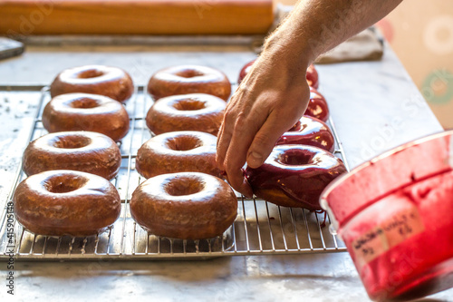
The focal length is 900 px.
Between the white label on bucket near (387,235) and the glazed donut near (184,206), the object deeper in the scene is the glazed donut.
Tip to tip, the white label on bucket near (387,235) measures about 2 inches.
